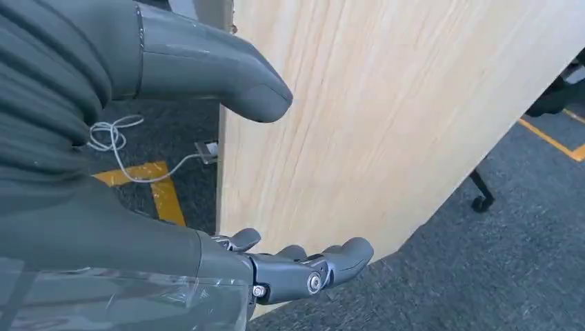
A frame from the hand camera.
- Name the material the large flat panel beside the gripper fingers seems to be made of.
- Light-coloured wood
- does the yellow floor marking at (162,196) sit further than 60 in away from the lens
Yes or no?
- No
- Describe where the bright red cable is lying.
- The cable is white, not red, and it lies on the carpet at the left.
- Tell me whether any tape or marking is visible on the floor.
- Yes, there are yellow-orange markings on the floor.
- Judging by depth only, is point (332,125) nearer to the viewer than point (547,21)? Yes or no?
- Yes
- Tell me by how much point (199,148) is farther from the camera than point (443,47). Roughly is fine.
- Something like 27 in.
